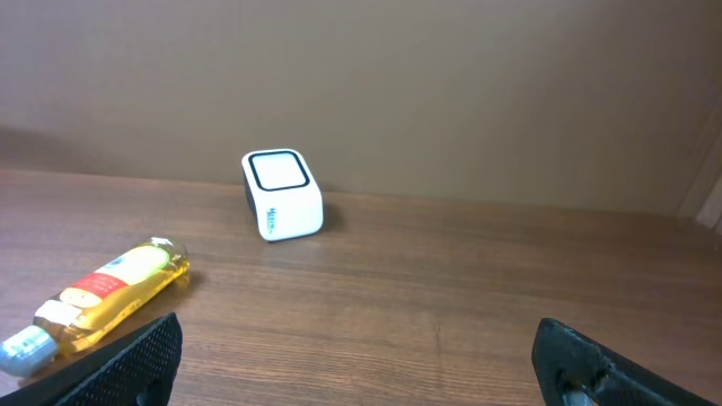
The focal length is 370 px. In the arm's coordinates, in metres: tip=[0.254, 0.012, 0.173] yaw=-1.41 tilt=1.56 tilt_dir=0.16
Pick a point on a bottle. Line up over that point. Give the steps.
Bottle: pixel (84, 311)
Going straight down, the gripper lands: below the picture
Error right in the picture ~ -0.219 m
Error up in the picture ~ 0.160 m
Picture right, in the arm's axes = (cos(yaw), sin(yaw)) = (cos(-1.41), sin(-1.41)) = (0.160, -0.987)
Picture up, in the arm's axes = (-sin(yaw), cos(yaw)) = (0.987, 0.160)
Move = error right * picture right + error up * picture up = -0.219 * (0.160, -0.987) + 0.160 * (0.987, 0.160) = (0.123, 0.242) m
New position = tip + move = (0.254, 0.012) + (0.123, 0.242) = (0.377, 0.254) m
Length of the move = sqrt(0.123**2 + 0.242**2) = 0.271 m
Lined up already (within 0.02 m)? 0.271 >= 0.02, so no
